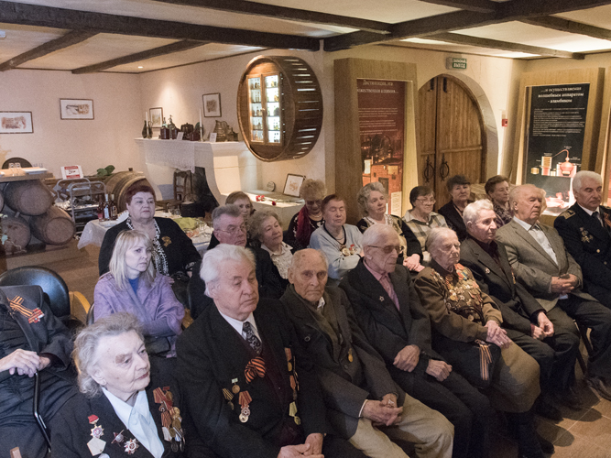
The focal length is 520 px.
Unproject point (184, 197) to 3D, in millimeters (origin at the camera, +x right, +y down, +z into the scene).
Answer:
(-2031, -528, 8901)

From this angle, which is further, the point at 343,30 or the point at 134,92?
the point at 134,92

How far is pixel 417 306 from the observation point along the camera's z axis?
2861 millimetres

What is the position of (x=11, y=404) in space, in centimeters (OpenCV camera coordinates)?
(-132, 79, 237)

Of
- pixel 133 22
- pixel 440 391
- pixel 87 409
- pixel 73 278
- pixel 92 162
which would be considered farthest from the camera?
pixel 92 162

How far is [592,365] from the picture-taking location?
3.47 metres

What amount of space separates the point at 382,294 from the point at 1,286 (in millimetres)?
2139

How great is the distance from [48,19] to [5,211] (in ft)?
12.3

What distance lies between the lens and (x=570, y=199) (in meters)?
6.98

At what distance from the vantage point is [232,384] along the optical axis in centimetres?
211

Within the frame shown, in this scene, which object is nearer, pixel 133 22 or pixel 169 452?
pixel 169 452

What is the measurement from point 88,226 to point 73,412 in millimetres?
4209

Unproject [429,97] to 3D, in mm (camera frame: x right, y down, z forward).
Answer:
(1644, -1741, 6902)

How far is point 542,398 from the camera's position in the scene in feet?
10.5

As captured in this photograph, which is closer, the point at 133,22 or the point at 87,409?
the point at 87,409

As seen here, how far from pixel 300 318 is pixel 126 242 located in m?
1.01

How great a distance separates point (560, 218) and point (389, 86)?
2575mm

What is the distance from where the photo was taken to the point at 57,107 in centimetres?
1044

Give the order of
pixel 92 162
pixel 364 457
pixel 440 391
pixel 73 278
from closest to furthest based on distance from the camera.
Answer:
pixel 364 457 → pixel 440 391 → pixel 73 278 → pixel 92 162

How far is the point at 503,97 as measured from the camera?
7522mm

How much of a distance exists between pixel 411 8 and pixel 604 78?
3.86m

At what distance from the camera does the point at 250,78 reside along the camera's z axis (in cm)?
577

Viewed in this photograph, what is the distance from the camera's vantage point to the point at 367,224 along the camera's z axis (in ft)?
13.4
